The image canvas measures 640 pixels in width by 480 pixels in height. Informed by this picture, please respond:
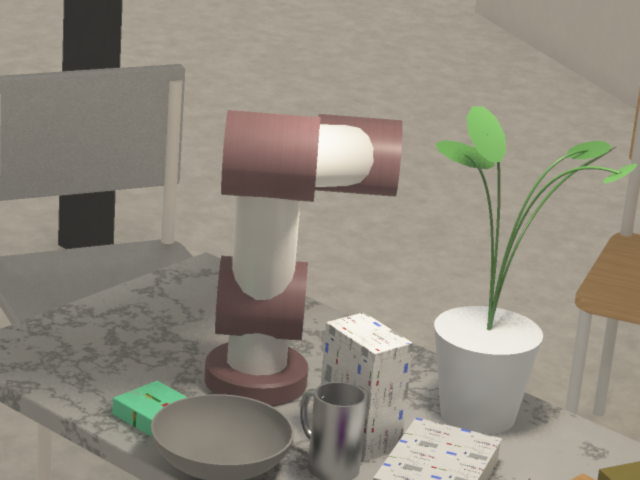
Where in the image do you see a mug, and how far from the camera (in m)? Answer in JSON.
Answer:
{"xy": [334, 430], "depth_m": 2.353}

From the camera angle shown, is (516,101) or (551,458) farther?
(516,101)

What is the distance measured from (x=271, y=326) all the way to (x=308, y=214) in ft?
9.33

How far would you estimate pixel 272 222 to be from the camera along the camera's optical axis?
2.41 metres

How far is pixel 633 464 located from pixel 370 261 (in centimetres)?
271.8

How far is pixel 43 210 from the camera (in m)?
5.24

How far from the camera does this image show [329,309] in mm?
2851

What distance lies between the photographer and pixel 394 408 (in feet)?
7.98

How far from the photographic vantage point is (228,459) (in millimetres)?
2406

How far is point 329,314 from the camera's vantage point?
111.62 inches

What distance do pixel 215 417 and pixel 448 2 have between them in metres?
5.22

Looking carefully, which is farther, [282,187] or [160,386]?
[160,386]

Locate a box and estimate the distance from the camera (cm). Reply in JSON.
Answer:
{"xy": [372, 371], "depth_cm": 238.3}

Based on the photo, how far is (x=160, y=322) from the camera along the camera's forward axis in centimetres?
276.5

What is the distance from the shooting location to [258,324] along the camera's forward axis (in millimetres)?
2518

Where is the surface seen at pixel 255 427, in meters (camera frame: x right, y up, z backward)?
(-0.085, -0.247, -2.453)

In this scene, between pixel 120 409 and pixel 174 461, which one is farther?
pixel 120 409

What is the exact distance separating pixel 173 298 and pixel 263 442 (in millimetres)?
470

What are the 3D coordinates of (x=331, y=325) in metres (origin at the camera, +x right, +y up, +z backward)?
(0.015, -0.112, -2.438)
